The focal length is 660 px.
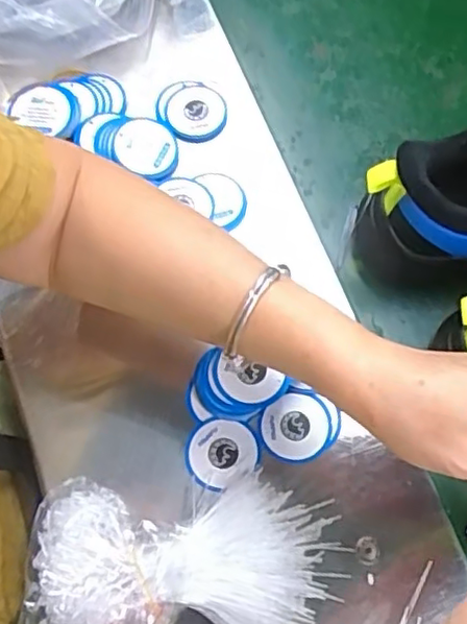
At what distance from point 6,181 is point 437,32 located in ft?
1.46

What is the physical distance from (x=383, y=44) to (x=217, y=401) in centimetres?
37.5

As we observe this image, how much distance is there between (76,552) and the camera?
38.6 centimetres

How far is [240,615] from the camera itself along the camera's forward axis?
38.0 cm

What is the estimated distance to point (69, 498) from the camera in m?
0.40

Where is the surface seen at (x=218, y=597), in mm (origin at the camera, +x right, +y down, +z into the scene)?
(-8, 166, 382)

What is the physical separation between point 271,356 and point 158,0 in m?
0.38

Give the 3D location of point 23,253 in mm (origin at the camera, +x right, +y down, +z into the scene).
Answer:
(-115, -32, 376)

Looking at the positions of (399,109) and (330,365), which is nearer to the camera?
(330,365)

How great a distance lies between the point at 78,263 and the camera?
381 millimetres

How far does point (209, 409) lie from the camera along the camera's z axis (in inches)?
17.33

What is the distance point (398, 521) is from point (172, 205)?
0.24 meters

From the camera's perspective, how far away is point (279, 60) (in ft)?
1.94

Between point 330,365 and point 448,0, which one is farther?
point 448,0

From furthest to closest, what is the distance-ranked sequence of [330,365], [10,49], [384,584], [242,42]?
[242,42] → [10,49] → [384,584] → [330,365]

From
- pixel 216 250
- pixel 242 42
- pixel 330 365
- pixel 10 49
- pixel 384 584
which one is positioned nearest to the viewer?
pixel 330 365

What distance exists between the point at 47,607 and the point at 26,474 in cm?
12.6

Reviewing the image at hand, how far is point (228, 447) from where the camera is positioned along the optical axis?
1.433ft

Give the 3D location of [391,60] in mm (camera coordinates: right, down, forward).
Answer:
(143, -226, 594)

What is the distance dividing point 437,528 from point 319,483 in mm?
81

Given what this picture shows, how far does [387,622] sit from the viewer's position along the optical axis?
0.40 m

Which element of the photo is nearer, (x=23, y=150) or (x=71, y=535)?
(x=23, y=150)

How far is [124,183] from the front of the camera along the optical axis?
0.38 m
